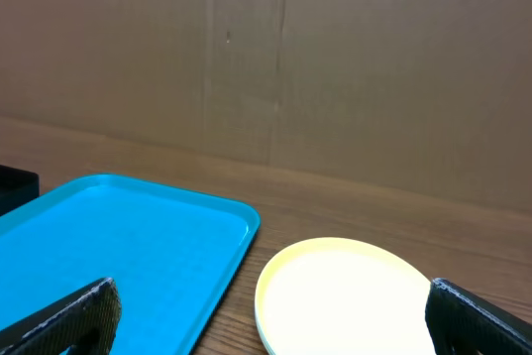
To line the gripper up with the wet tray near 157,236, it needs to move 15 cm left.
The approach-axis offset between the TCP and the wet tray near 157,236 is 27 cm.
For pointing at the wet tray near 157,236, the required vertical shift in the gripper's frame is down.
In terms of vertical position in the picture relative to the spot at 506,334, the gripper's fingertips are further up.
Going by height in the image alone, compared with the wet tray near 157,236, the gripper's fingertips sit lower.
